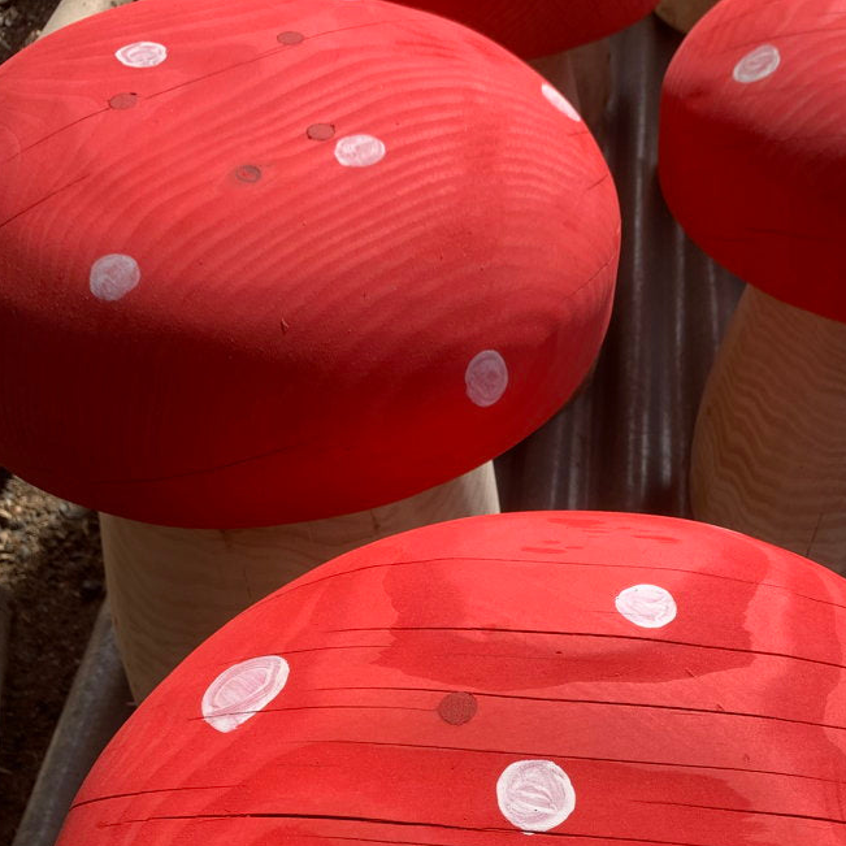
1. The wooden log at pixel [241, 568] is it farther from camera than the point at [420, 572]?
yes
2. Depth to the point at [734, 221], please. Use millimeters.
The point at [734, 221] sits about 810 mm away.
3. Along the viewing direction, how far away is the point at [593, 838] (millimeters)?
Approximately 553 mm.
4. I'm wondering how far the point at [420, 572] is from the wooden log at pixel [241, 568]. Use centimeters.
Around 26.0 cm, point to point.
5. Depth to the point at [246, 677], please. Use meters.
Approximately 0.607 m.
